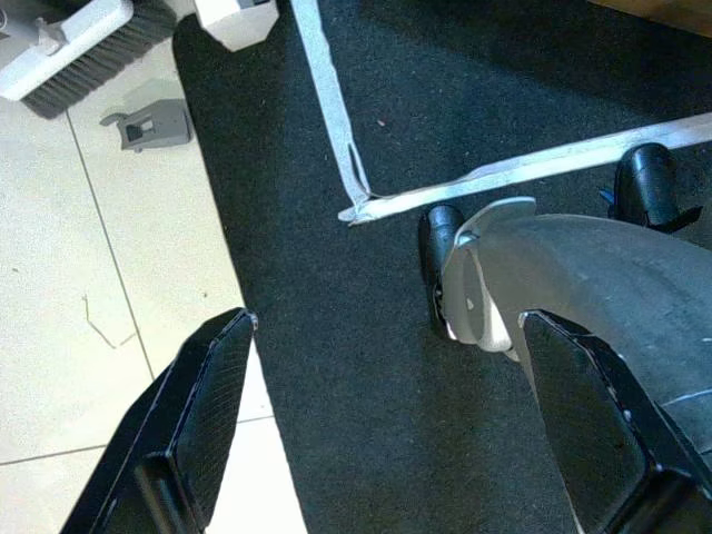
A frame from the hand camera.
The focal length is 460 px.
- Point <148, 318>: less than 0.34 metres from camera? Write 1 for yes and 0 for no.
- 0
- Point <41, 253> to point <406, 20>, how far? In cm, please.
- 64.2 centimetres
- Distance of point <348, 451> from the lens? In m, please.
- 0.711 metres
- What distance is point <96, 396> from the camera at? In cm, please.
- 74.3 centimetres
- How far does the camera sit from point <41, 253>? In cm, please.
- 70.3 centimetres
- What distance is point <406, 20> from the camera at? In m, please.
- 0.593 metres
